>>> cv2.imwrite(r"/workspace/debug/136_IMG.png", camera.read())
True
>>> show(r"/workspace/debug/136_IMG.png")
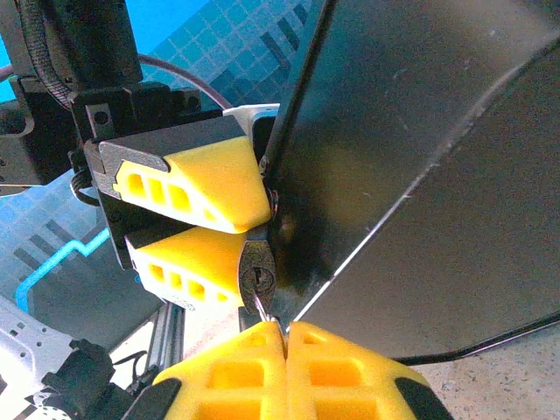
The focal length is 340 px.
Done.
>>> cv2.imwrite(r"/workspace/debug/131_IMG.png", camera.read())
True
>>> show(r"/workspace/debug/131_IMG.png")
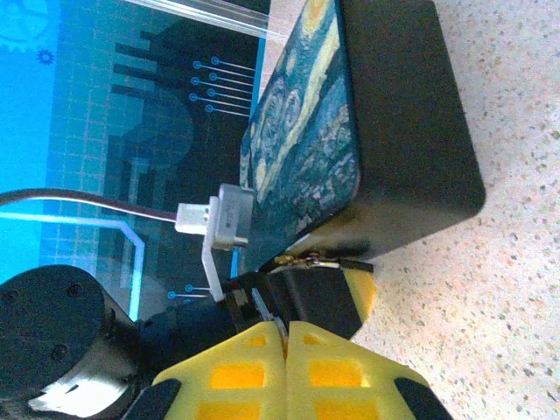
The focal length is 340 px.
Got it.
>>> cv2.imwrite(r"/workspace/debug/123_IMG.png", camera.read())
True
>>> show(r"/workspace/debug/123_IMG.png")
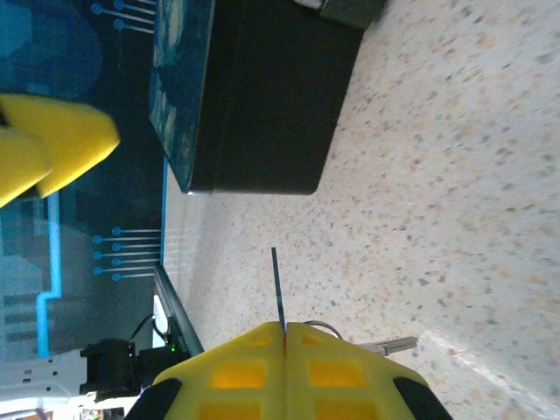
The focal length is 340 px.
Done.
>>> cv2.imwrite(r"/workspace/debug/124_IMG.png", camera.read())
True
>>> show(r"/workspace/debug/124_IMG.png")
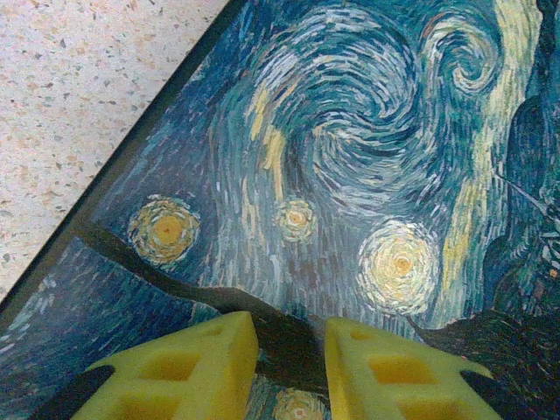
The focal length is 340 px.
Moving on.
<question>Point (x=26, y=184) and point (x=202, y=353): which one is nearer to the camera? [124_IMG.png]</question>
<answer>point (x=202, y=353)</answer>
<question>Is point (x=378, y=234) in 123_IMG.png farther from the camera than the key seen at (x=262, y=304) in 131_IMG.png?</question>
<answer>no</answer>
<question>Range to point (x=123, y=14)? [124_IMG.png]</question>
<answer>around 0.169 m</answer>
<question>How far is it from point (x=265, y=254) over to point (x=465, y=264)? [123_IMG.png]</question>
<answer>around 0.182 m</answer>
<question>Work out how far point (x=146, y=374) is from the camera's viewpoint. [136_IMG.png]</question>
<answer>around 0.568 m</answer>
